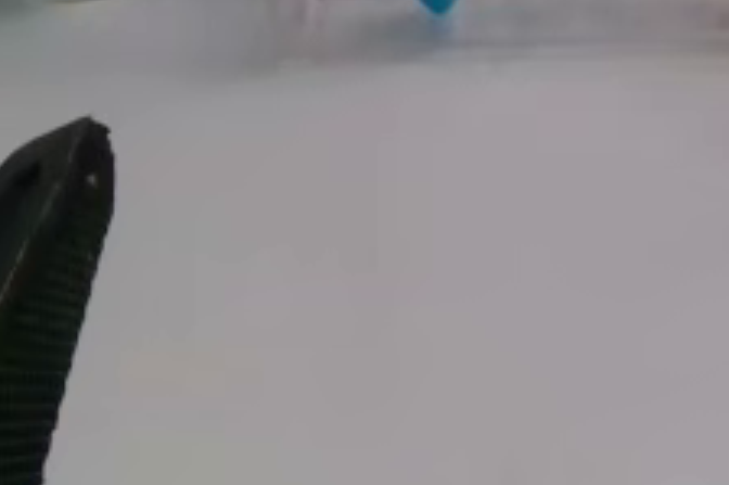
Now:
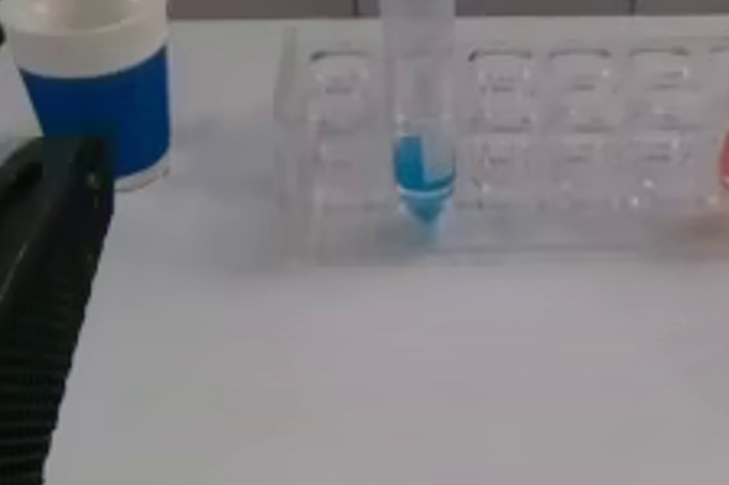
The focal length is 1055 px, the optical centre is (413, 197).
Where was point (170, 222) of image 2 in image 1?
[147, 26]
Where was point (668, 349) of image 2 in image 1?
[719, 145]
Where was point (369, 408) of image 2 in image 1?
[374, 211]
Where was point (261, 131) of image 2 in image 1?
out of view
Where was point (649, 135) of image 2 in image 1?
out of view
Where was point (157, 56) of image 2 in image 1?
out of view
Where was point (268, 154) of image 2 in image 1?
out of view
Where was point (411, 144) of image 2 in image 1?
out of view
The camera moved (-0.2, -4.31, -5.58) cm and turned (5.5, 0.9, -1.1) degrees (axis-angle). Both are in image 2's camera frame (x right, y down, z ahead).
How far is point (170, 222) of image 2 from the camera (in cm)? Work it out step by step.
Same point in image 1: (147, 26)
Lens distortion: small
Corrected for the turn = (147, 26) rotated by (-5.5, -0.9, 1.1) degrees = (135, 123)
Disparity in y = 123 - 222 = -99 px
Pixels from centre = 123 - 197 = -74 px
Depth = (focal length * move down - pixels from centre * move ahead) / disparity = (1055 * (-4.31) - (-74) * (-5.58)) / (-99) = (-4547.05 - 412.92) / (-99) = -4959.97 / (-99) = 50.1 cm
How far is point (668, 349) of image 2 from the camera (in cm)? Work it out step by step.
Same point in image 1: (719, 145)
Lens distortion: small
Corrected for the turn = (719, 145) rotated by (-5.5, -0.9, 1.1) degrees = (701, 252)
Disparity in y = 252 - 349 = -97 px
Pixels from centre = 252 - 197 = 55 px
Depth = (focal length * move down - pixels from centre * move ahead) / disparity = (1055 * (-4.31) - 55 * (-5.58)) / (-97) = (-4547.05 - (-306.9)) / (-97) = -4240.15 / (-97) = 43.7 cm
